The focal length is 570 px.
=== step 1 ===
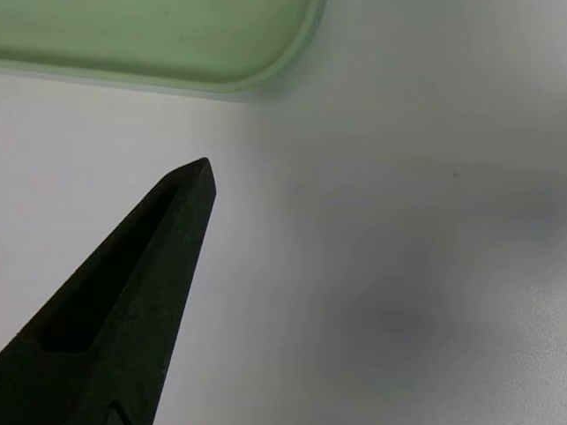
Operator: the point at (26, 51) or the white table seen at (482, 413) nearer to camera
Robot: The white table seen at (482, 413).
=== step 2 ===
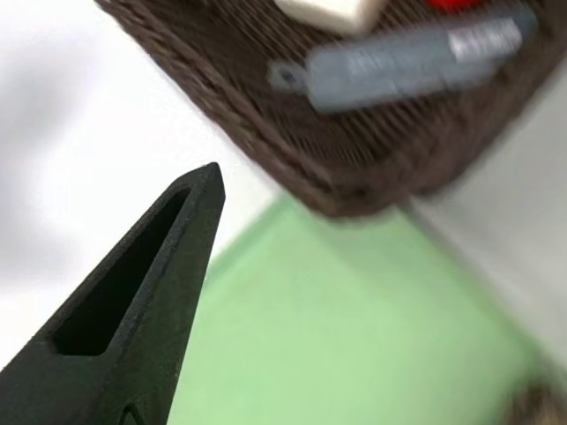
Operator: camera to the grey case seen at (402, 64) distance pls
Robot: 296mm.
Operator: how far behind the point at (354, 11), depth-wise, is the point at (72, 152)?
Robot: 110mm.
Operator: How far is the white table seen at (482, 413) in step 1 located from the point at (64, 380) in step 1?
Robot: 156mm.
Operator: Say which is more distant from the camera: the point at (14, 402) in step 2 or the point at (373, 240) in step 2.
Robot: The point at (373, 240) in step 2.
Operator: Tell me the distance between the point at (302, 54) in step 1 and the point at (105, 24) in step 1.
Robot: 78mm.
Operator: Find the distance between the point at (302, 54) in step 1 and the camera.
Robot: 195mm.
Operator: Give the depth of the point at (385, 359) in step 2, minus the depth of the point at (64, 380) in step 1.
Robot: 209mm.
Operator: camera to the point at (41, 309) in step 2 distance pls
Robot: 385mm.
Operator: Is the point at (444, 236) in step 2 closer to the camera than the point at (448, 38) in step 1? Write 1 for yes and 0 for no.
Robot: 0
